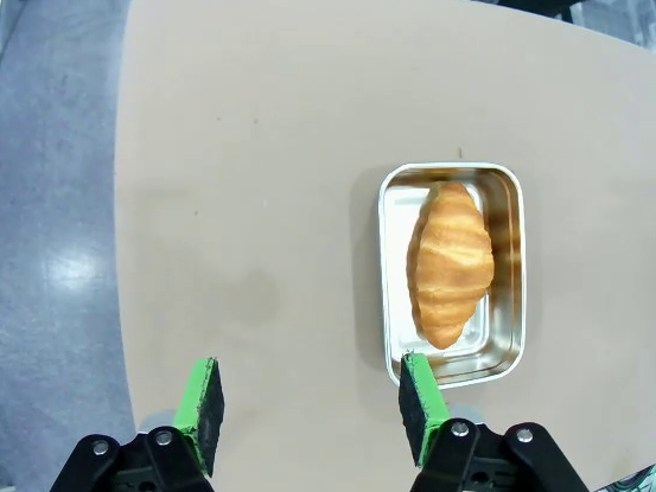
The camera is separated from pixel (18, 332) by 114 cm.
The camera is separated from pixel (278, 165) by 37 cm.
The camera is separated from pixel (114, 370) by 119 cm.
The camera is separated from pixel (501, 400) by 40 cm.
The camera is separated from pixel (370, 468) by 39 cm.
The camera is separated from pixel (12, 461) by 115 cm.
